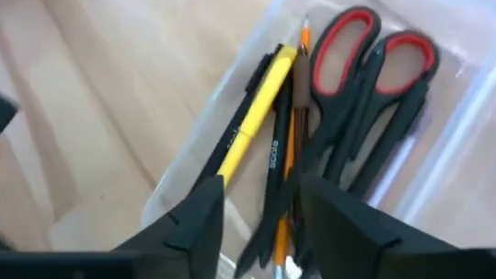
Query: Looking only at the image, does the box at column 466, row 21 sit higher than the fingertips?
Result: yes
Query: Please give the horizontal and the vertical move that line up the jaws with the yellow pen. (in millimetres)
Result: 12mm right and 26mm up
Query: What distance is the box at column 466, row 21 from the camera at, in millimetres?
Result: ~190mm
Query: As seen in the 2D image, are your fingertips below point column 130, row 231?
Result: no
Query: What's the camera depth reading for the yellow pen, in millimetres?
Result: ~194mm
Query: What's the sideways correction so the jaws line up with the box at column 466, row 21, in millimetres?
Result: 133mm right
